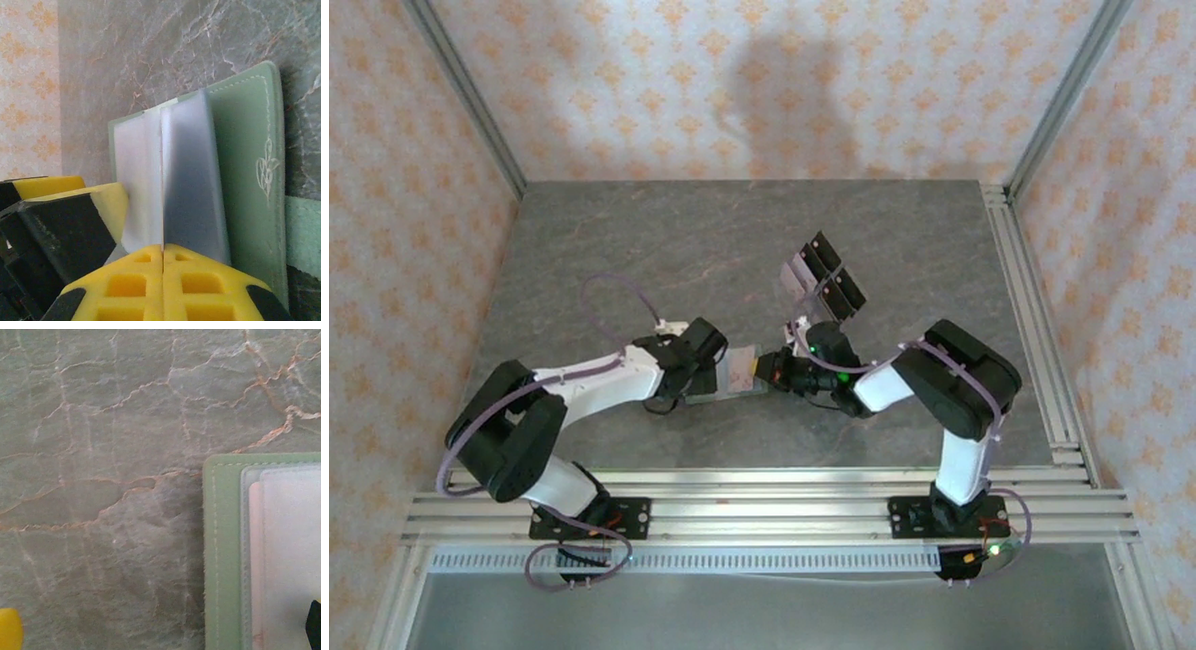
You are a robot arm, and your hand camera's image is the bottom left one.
> What's the straight-line gap from fingertip to the card holder located at column 223, row 573? [centimetres] No need to be exact. Digits only.
3
